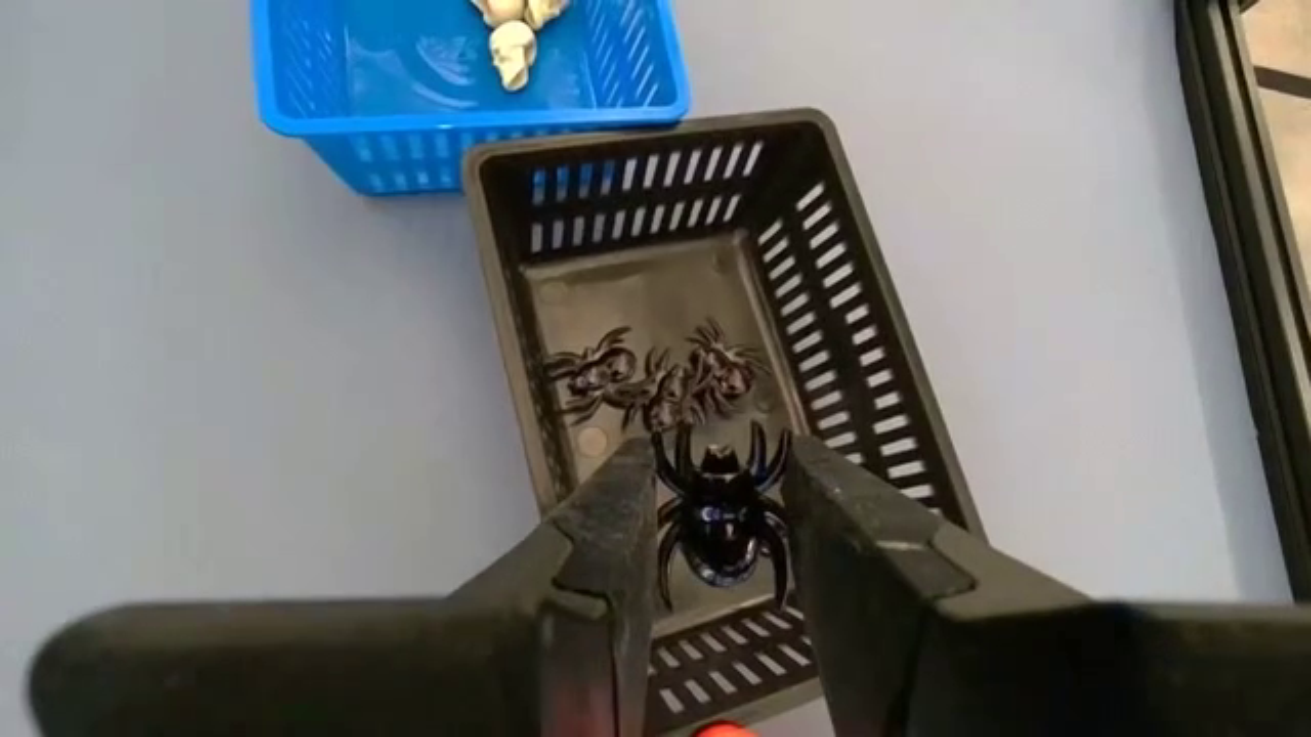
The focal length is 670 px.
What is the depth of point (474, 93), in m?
0.244
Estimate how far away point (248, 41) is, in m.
0.229
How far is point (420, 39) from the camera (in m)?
0.245
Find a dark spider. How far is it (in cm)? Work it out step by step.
Location: (599, 369)
Edge pixels: (568, 389), (636, 361)
Size in the image = sqrt((636 - 568)^2 + (389 - 361)^2) = 74 px
Actual size: about 2.5 cm
Depth = focal length * actual size / size in the image = 670 * 2.5 / 74 = 22.6 cm
